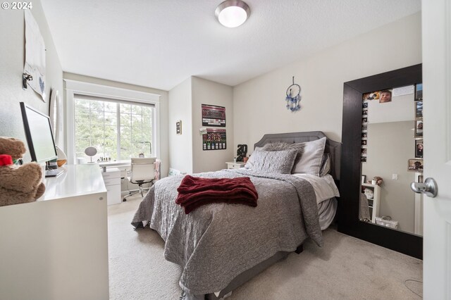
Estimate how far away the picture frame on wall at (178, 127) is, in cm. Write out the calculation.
Endpoints: (178, 120), (179, 134)
Real size ≈ 33.6 cm
Apparent size = √((179 - 178)² + (134 - 120)²) = 14 px
Focal length ≈ 180 px
Depth = focal length × real size / apparent size = 180 × 33.6 / 14 = 432.0 cm
